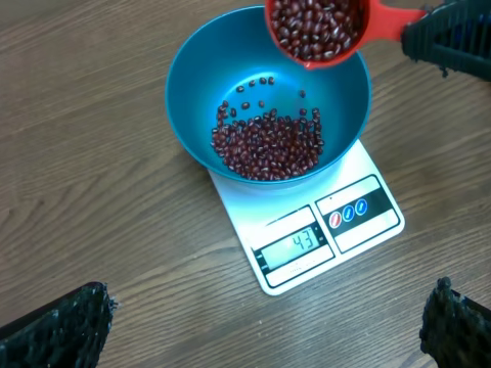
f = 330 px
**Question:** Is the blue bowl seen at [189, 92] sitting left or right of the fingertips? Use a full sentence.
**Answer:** To grasp the blue bowl seen at [189, 92], the jaws have to slide left.

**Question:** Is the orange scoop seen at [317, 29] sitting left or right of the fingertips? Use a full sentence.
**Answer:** To grasp the orange scoop seen at [317, 29], the jaws have to slide right.

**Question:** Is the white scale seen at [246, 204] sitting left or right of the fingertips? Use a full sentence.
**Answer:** To grasp the white scale seen at [246, 204], the jaws have to slide left.

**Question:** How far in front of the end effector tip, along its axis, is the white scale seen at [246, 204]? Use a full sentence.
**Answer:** In the pointing direction, the distance still to close between the jaws and the white scale seen at [246, 204] is 210 mm.

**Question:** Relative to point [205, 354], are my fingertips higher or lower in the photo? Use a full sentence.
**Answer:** In the photo, the fingertips appear higher than point [205, 354].

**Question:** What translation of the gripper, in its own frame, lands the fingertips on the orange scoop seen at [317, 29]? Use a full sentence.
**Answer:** The TCP reaches the orange scoop seen at [317, 29] after a tool-frame translation of 27 mm right, 69 mm up and 140 mm forward.

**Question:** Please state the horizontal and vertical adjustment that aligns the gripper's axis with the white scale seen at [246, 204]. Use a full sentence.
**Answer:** Aligning the claw with the white scale seen at [246, 204] in gripper coordinates takes 25 mm left and 87 mm down.

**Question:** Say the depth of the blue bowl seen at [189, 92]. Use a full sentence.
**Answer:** The blue bowl seen at [189, 92] appears at a camera distance of 301 mm.

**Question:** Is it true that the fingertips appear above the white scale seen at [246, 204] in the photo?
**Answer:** No.

